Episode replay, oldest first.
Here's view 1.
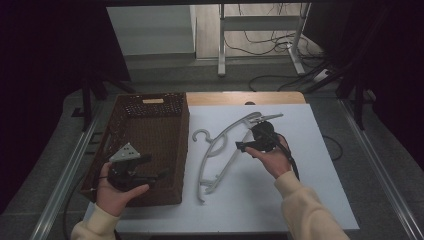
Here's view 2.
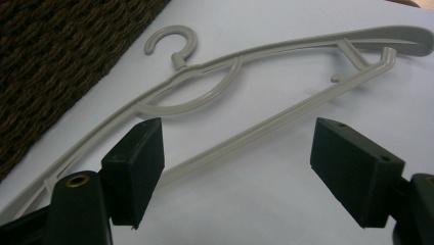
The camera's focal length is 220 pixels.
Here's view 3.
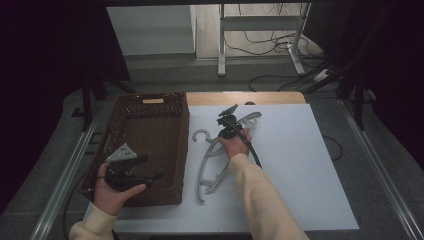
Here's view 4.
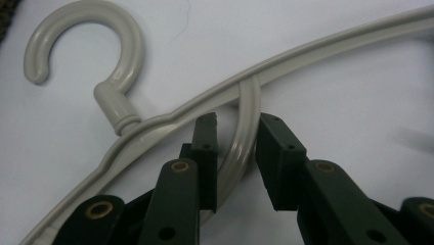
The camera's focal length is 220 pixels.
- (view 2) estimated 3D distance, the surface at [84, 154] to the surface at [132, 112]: 6.2 cm.
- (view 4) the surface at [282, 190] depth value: 7.1 cm.
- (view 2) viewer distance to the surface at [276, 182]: 18.5 cm.
